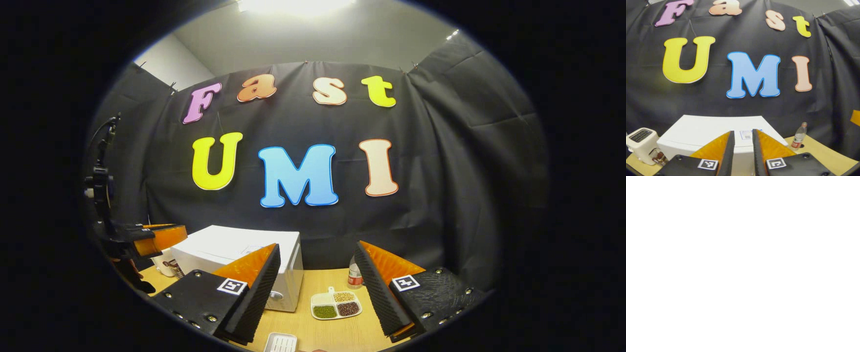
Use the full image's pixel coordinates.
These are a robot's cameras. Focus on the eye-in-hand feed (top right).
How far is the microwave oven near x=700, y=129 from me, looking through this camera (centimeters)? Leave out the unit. 38.5
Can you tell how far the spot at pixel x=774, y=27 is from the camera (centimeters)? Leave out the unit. 67.7
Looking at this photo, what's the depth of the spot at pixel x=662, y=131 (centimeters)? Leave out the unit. 52.0
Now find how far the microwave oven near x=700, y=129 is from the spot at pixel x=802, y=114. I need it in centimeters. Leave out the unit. 73.6
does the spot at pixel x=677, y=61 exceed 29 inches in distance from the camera No
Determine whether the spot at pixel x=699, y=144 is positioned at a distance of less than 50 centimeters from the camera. Yes
